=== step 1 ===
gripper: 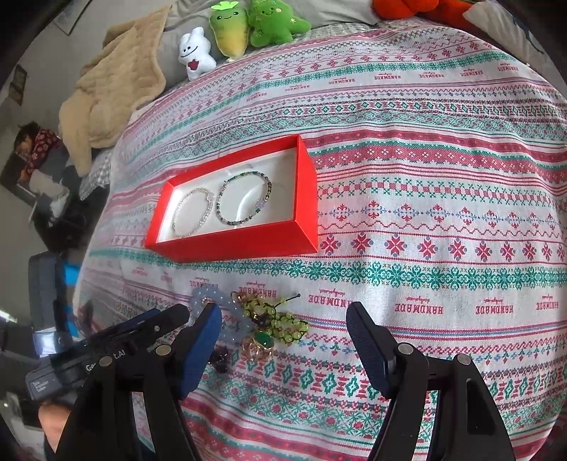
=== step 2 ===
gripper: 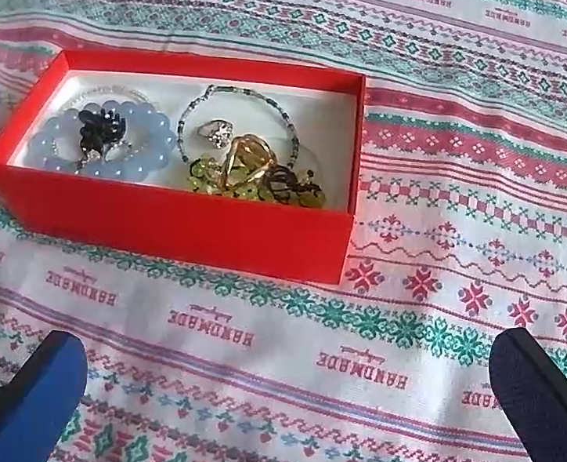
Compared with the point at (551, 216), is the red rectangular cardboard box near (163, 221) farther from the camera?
No
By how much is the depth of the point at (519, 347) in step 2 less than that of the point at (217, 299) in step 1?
11.6 centimetres
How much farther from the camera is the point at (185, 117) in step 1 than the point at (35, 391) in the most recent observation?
29.3 centimetres
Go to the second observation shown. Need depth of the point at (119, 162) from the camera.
21.5 centimetres
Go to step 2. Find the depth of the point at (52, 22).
31.6 centimetres
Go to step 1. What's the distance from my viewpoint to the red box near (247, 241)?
17.3 centimetres
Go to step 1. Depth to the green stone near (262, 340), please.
16.9 centimetres
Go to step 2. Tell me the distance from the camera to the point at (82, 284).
22.4 centimetres
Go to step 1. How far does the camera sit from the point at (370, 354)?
7.8 centimetres
